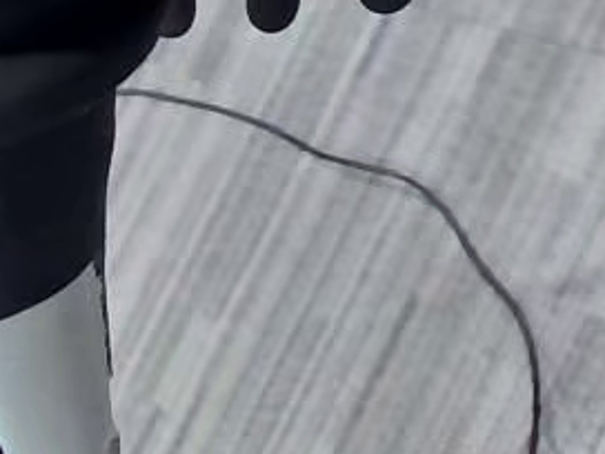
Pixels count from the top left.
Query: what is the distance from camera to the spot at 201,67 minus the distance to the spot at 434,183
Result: 10.9 cm
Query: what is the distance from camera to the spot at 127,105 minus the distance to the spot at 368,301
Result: 14.2 cm
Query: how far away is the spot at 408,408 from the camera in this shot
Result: 66.9 cm
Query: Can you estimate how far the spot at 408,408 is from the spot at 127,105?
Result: 48.2 cm
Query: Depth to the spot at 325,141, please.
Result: 74.8 cm
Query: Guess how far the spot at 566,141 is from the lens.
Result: 68.4 cm
